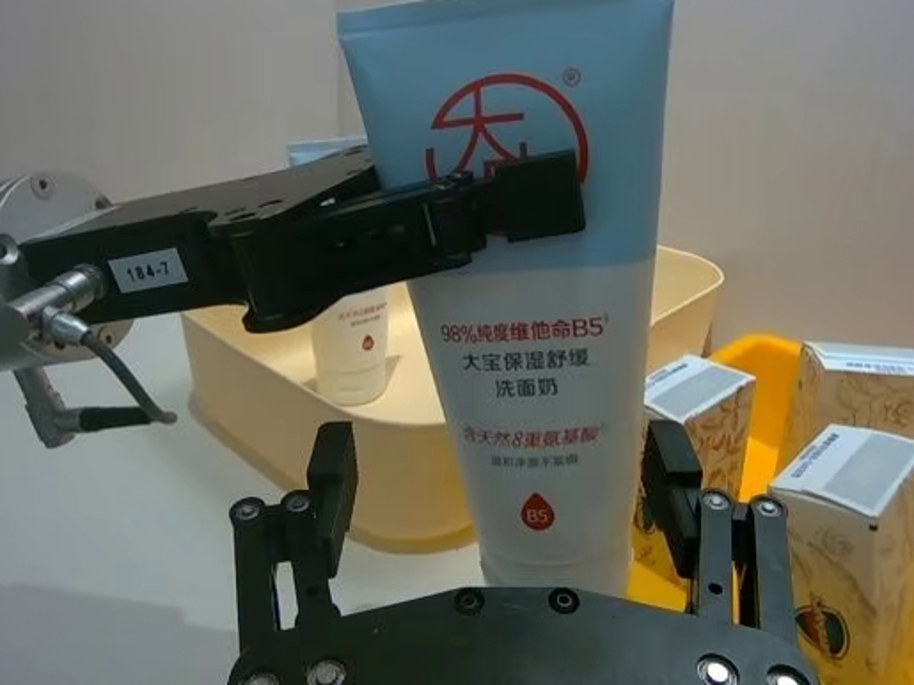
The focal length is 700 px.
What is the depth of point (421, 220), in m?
0.151
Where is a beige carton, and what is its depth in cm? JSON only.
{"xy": [852, 492], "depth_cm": 23.1}
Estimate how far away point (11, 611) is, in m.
0.321
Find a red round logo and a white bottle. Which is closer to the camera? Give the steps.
Red round logo: pixel (494, 105), depth: about 15.6 cm
White bottle: pixel (352, 330), depth: about 45.1 cm
Comparison: 15.6 < 45.1
Closer to the camera: red round logo
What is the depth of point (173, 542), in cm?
35.7
